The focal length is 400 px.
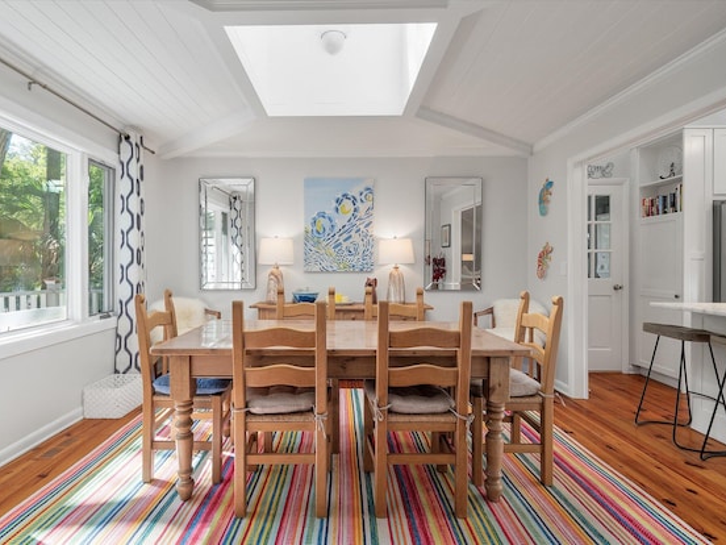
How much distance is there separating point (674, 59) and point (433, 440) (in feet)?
8.90

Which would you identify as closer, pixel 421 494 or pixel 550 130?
pixel 421 494

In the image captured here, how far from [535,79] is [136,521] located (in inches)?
140

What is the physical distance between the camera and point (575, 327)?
3.62 meters

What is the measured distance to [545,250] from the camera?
13.1 feet

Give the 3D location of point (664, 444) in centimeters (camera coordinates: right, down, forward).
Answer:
(199, 113, 268)

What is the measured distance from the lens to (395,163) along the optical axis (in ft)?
14.2

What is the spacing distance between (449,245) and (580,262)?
126cm

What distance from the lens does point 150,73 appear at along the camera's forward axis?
2727mm

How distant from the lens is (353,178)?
4.30m

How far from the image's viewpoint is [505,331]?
151 inches

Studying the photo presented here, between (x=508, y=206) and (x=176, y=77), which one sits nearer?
(x=176, y=77)

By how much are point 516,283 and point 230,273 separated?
3079 millimetres

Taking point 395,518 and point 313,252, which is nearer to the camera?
point 395,518

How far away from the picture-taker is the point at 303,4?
207 cm

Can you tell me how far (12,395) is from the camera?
2.39 m

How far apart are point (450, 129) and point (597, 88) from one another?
1201mm

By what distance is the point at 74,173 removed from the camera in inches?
122

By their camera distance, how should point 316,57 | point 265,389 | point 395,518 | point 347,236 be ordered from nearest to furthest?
1. point 395,518
2. point 265,389
3. point 316,57
4. point 347,236

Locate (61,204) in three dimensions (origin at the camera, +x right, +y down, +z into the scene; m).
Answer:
(-2.30, -0.52, 3.01)

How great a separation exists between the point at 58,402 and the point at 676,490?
151 inches

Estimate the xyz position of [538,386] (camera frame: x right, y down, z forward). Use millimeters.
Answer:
(943, 611, 2169)

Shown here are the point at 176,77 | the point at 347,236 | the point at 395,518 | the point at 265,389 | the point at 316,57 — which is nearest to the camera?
the point at 395,518
